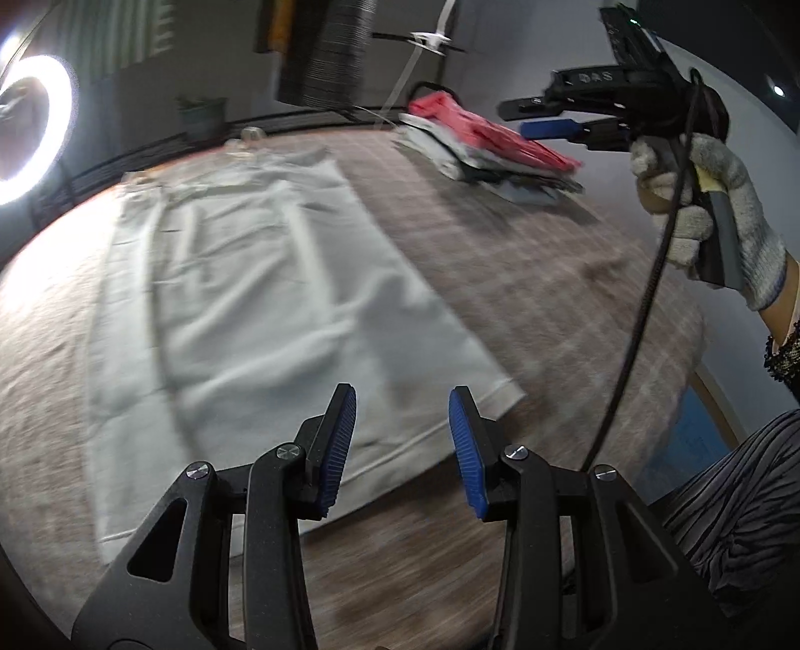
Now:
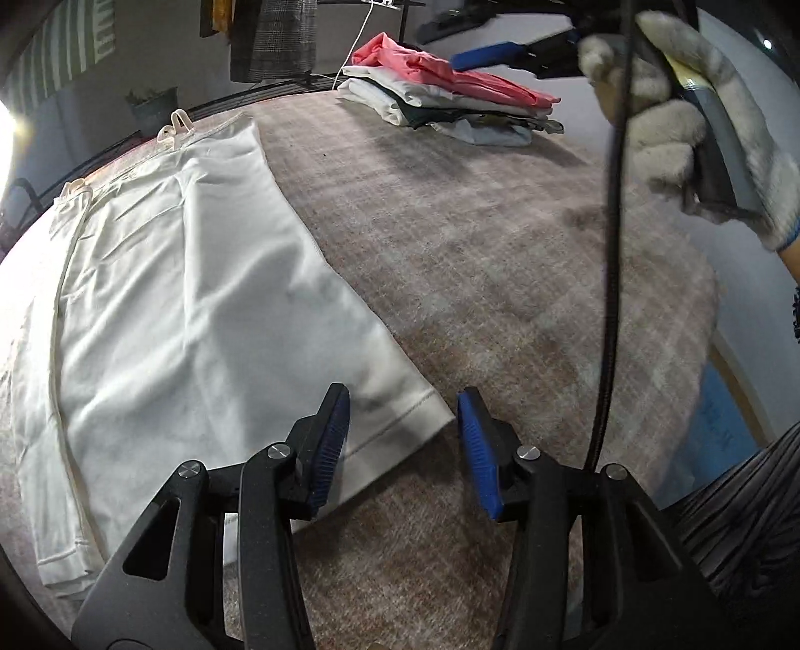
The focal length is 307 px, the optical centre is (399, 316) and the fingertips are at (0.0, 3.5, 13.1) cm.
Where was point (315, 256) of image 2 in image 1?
[423, 286]
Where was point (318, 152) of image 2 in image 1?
[394, 195]
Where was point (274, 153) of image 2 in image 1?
[358, 190]
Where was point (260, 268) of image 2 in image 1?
[381, 290]
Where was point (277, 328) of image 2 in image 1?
[401, 333]
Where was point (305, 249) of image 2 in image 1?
[413, 280]
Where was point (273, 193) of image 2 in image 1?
[373, 229]
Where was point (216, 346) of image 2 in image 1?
[362, 341]
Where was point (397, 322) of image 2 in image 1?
[482, 336]
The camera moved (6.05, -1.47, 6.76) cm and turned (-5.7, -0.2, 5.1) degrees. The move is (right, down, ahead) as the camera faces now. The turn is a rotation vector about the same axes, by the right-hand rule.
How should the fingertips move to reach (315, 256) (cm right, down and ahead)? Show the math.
Same point in image 1: (423, 286)
Lens distortion: small
With the camera's turn undone = (423, 286) rotated by (5.7, 0.2, -5.1) degrees = (420, 253)
Parallax in x = 420 - 315 = 105 px
Pixels from centre = 420 - 399 = 21 px
Depth = (focal length · move right - pixels from centre · move ahead) / parallax = (307 · 6.05 - 21 · 6.76) / 105 = (1857.35 - 141.96) / 105 = 1715.39 / 105 = 16.3 cm
Right of the camera ≈ -4.7 cm
Down from the camera ≈ -3.3 cm
From the fingertips = (right, down, depth) - fingertips = (-4.7, -3.3, 16.3) - (0.0, 3.5, 13.1) = (-4.7, -6.8, 3.2) cm
Between the fingers? no
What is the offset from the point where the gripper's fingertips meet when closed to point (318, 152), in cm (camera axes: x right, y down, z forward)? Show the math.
Same point in image 1: (394, 195)
Lens distortion: too large to triangulate
Depth by eye ≈ 25.8 cm
Right of the camera ≈ -7.9 cm
Down from the camera ≈ -15.8 cm
From the fingertips = (right, down, depth) - fingertips = (-7.9, -15.8, 25.8) - (0.0, 3.5, 13.1) = (-7.9, -19.3, 12.7) cm
Between the fingers? no
